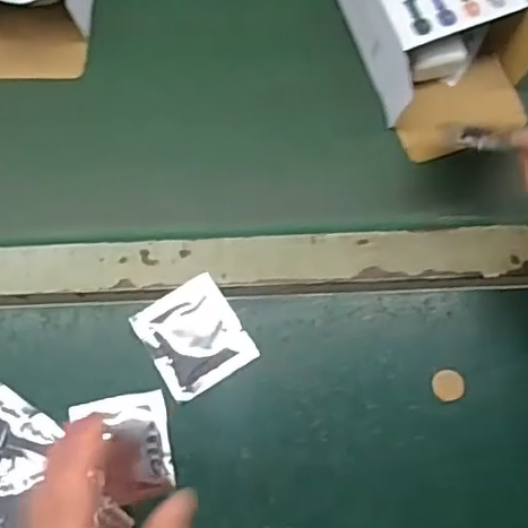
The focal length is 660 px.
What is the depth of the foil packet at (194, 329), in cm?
46.5
